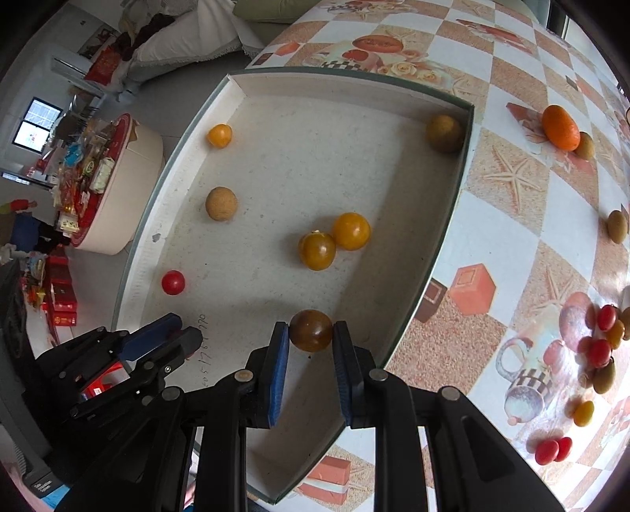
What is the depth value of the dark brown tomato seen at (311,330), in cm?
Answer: 11.6
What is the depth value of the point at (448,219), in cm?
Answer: 9.8
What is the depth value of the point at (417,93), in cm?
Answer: 11.4
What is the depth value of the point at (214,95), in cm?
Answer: 16.6
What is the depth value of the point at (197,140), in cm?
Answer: 17.9
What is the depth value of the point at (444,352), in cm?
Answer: 12.1
